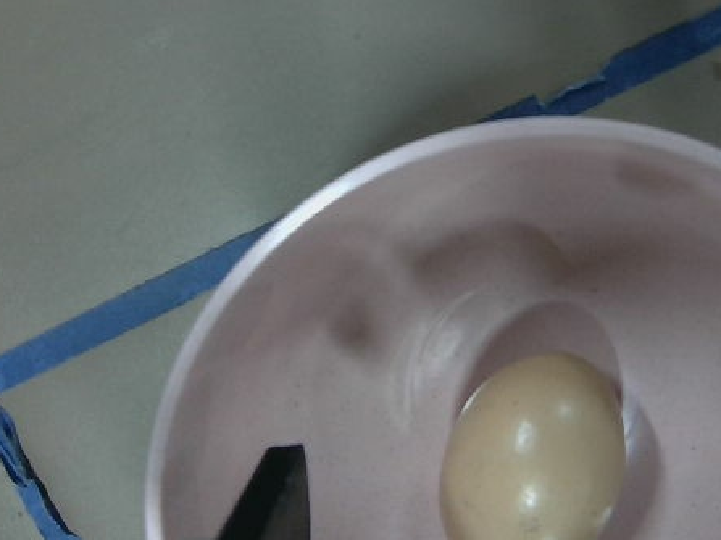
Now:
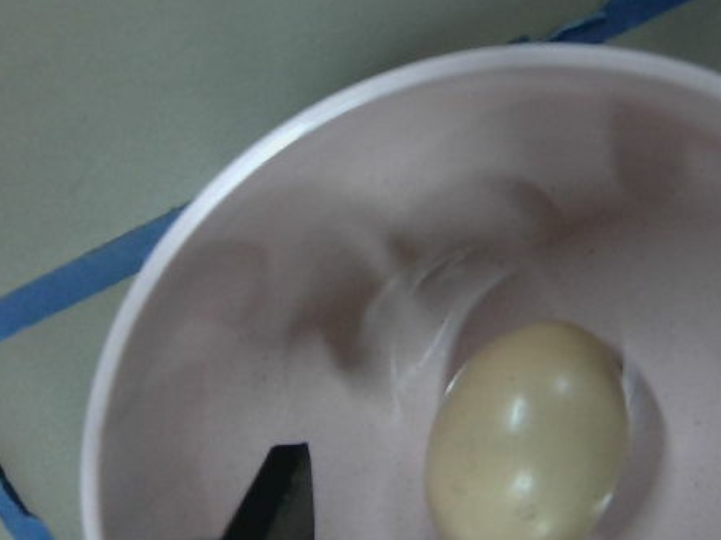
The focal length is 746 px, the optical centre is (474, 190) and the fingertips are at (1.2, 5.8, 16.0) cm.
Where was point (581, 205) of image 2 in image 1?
[584, 249]
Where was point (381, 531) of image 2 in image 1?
out of view
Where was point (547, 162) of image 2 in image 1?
[551, 212]
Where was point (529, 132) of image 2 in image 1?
[535, 188]
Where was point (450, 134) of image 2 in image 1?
[467, 187]
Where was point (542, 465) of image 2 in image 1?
[545, 482]
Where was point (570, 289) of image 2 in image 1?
[574, 324]
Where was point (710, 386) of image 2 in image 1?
[703, 413]
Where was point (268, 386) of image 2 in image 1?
[300, 410]
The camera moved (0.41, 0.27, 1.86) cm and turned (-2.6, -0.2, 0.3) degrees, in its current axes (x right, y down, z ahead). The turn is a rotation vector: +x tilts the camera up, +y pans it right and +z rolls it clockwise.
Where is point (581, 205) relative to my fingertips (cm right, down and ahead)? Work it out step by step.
Match in image 1: (584, 249)
Lens distortion: small
Without the rotation = (584, 249) rotated by (2.6, 0.2, -0.3) degrees = (587, 214)
Parallax in y = 214 - 205 = 9 px, too small to triangulate
Depth ~ 17.1 cm
Right of the camera = (x - centre x) * depth / focal length = (581 - 474) * 17.1 / 746 = 2.5 cm
Down from the camera = (y - centre y) * depth / focal length = (205 - 190) * 17.1 / 746 = 0.3 cm
From the fingertips = (right, down, depth) - fingertips = (2.5, 0.3, 17.1) - (1.2, 5.8, 16.0) = (1.3, -5.5, 1.1) cm
If I closed now, would that point be between the fingertips? no
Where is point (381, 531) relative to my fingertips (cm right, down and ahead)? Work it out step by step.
Match in image 1: out of view, so can't triangulate
Depth ~ 17.6 cm
Right of the camera = (x - centre x) * depth / focal length = (381 - 474) * 17.6 / 746 = -2.2 cm
Down from the camera = (y - centre y) * depth / focal length = (531 - 190) * 17.6 / 746 = 8.0 cm
From the fingertips = (right, down, depth) - fingertips = (-2.2, 8.0, 17.6) - (1.2, 5.8, 16.0) = (-3.4, 2.2, 1.6) cm
If I closed now, would that point be between the fingertips? no
